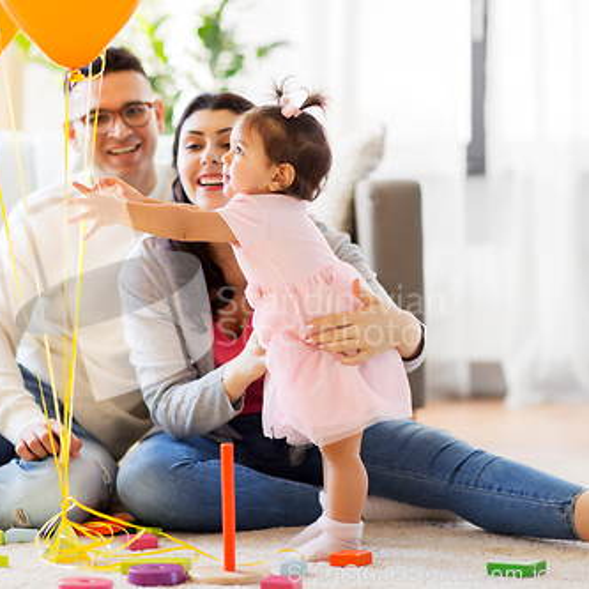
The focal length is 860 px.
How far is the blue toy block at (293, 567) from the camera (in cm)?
99.7
